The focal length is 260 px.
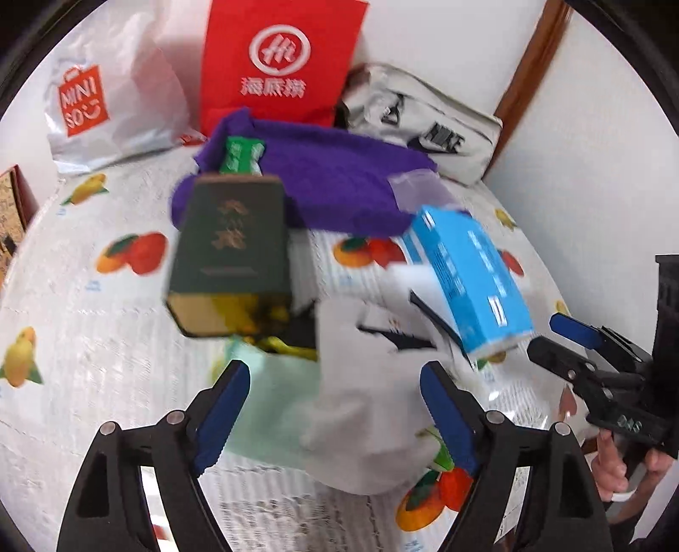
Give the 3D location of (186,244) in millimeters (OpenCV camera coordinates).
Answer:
(-94, -32, 144)

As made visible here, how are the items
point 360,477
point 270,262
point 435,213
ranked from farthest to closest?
point 435,213 → point 270,262 → point 360,477

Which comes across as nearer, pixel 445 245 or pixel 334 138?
pixel 445 245

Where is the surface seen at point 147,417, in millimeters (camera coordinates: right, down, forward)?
(-129, 84, 130)

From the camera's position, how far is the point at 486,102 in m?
0.48

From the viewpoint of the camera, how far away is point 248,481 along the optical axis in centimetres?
12.9

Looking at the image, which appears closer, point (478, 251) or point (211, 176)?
point (211, 176)

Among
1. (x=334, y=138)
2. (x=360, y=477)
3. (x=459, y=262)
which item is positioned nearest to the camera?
(x=360, y=477)

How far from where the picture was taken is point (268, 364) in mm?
143

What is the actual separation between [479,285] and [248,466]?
0.751 feet

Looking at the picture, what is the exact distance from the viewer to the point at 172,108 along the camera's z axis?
9.89 inches

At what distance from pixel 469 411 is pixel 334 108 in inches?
17.93

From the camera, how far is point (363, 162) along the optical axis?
1.236 feet

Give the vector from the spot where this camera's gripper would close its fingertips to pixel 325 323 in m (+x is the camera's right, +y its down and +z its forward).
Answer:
(-0.005, -0.019, 0.010)

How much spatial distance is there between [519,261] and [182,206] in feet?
1.63

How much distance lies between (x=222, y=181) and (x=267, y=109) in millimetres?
249

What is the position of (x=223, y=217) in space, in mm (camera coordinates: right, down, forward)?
(-76, -53, 161)

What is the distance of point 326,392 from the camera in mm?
122

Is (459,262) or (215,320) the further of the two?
(459,262)

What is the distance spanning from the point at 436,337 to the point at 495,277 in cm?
10.0

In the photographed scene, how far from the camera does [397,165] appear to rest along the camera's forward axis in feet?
1.30

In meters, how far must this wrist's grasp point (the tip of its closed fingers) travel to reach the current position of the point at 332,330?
0.02

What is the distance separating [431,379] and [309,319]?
0.302 ft

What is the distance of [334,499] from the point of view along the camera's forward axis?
5.33 inches

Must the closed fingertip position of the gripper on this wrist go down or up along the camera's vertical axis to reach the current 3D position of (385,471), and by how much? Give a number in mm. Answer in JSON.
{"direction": "down", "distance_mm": 61}

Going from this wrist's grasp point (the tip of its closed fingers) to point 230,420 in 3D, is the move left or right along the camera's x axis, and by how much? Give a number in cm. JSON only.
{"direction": "left", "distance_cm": 3.9}

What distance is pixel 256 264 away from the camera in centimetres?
14.9
